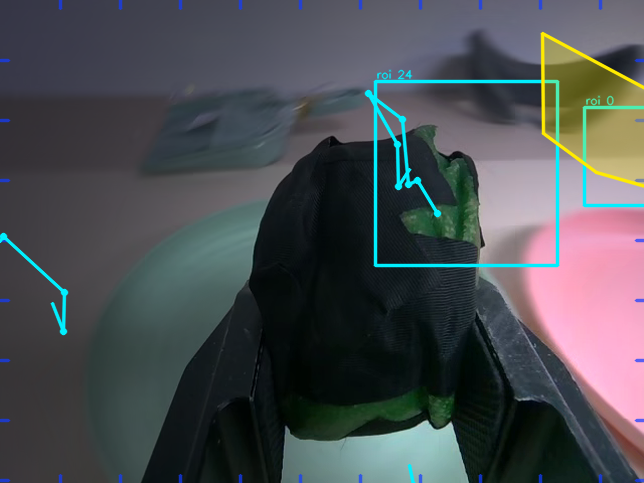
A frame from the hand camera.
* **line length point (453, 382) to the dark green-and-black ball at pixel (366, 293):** 2.4cm
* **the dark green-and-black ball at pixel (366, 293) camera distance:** 6.2cm
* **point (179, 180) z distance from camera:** 30.9cm
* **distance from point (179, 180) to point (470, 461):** 28.9cm
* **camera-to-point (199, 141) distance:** 35.2cm
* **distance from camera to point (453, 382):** 6.8cm
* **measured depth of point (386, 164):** 6.8cm
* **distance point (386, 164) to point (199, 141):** 31.7cm
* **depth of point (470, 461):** 7.1cm
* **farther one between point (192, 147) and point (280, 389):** Point (192, 147)
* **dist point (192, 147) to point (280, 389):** 31.2cm
